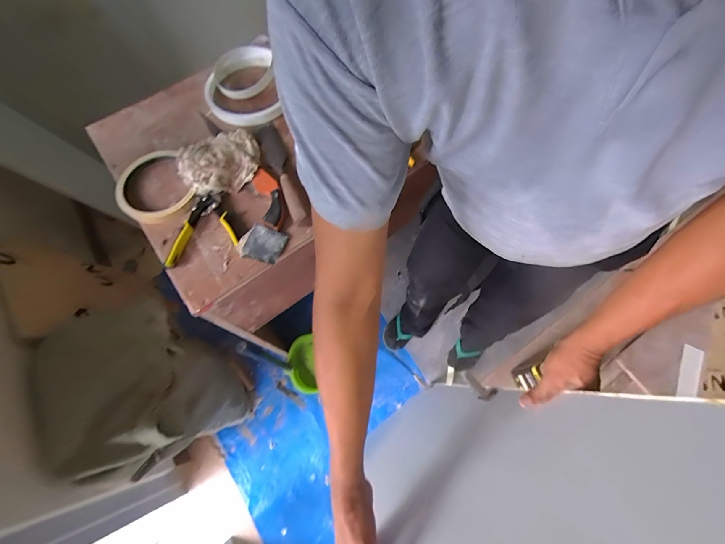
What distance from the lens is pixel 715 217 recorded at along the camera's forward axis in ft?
1.072

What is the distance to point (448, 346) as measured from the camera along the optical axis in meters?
1.305

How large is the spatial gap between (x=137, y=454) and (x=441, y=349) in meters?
1.050

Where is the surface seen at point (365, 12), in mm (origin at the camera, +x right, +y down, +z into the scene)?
(2, -138, 165)

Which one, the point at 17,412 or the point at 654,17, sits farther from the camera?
the point at 17,412

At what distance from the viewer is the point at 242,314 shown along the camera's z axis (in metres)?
0.737

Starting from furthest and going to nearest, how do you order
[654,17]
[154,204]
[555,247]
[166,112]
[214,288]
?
1. [166,112]
2. [154,204]
3. [214,288]
4. [555,247]
5. [654,17]

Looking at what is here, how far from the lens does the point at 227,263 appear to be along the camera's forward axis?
2.069 feet

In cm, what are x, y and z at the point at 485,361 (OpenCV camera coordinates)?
(52.1, 38.0, 131.0)

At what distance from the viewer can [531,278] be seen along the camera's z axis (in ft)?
4.200

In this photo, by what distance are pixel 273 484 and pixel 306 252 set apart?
96.9 centimetres

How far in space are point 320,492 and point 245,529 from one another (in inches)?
12.96

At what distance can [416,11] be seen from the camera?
0.537 feet

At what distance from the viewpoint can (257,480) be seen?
114.7cm

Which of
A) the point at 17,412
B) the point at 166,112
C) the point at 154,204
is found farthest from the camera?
the point at 17,412

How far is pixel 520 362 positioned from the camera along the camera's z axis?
1.277 m

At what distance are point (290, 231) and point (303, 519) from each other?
1.079 m

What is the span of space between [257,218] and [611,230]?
59.2 cm

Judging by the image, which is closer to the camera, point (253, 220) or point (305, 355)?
point (253, 220)

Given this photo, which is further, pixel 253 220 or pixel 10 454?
pixel 10 454

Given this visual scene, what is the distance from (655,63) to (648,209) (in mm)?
170

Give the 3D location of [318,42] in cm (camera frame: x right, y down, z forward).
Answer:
(-2.6, -13.6, 18.3)

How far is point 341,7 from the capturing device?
6.65 inches
